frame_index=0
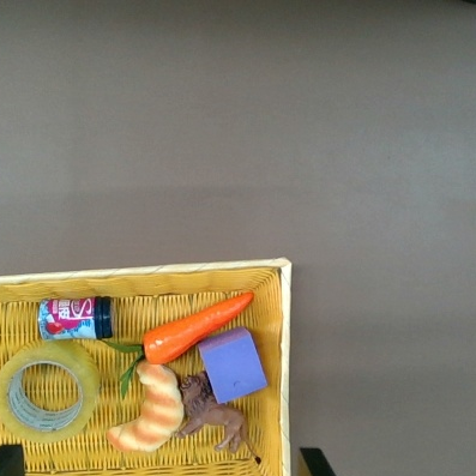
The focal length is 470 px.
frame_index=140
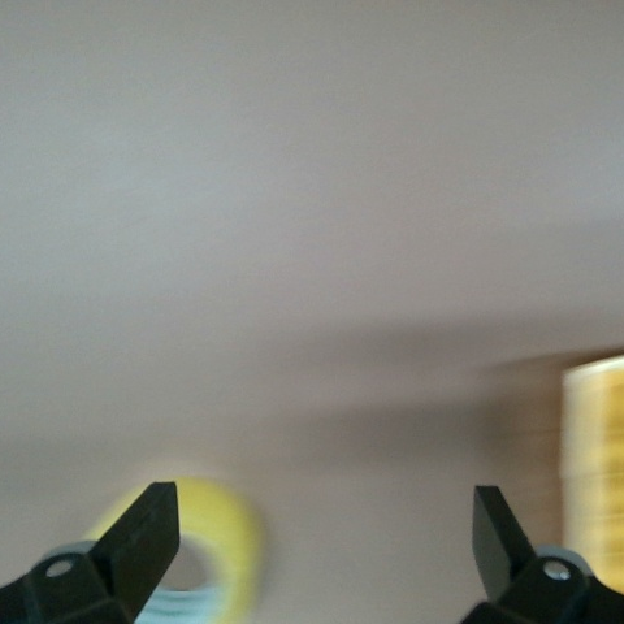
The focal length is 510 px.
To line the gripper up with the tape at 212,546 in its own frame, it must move 127 millimetres down.
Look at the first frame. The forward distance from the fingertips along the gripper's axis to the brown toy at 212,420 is 373 millimetres.
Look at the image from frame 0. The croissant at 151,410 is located 387 millimetres from the end effector's fingertips.
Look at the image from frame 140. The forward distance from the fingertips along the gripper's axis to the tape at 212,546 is 179 millimetres.
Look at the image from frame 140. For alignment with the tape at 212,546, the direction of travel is left.
